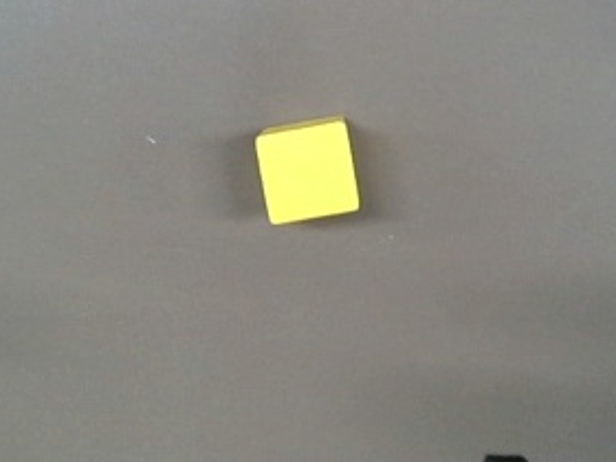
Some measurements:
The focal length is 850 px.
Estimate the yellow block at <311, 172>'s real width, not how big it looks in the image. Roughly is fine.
5 cm

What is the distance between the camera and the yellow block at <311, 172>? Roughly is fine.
46 cm

